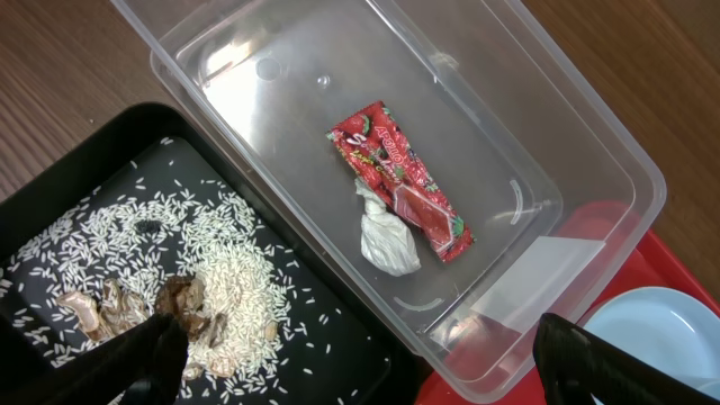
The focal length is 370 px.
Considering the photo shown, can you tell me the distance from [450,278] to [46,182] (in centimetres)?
28.8

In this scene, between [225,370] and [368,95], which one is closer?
[225,370]

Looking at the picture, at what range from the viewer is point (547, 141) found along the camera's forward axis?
283 mm

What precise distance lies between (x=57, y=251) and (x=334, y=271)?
0.192m

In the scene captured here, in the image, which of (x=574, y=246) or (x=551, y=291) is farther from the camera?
(x=574, y=246)

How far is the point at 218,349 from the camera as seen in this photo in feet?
0.838

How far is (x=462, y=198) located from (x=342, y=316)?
13.8 centimetres

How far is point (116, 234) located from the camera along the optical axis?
25.7 centimetres

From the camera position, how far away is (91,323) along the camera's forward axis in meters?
0.244

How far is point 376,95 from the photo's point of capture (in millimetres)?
307

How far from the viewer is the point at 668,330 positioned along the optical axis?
323mm

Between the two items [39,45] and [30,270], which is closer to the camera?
[30,270]

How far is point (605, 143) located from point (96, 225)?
0.351 m

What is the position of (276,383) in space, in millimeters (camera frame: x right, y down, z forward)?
(-62, 130, 263)

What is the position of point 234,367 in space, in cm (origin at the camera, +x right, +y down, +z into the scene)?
(-9.0, 11.6, 25.8)

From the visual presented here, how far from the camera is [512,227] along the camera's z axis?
0.312m

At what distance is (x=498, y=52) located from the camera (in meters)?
0.259
